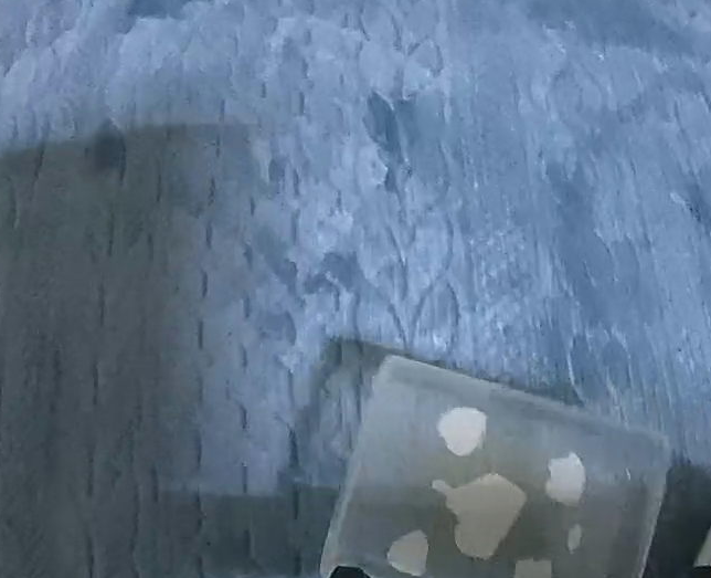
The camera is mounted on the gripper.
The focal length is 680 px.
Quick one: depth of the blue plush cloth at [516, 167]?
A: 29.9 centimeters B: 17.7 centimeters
B
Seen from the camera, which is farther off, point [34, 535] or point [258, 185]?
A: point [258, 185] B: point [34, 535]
A
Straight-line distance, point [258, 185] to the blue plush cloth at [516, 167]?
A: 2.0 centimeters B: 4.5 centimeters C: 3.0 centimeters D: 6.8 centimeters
D
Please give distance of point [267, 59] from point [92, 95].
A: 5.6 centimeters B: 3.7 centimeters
A
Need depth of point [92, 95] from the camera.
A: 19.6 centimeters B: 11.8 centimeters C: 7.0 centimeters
A
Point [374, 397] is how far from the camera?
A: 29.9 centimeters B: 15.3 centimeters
B
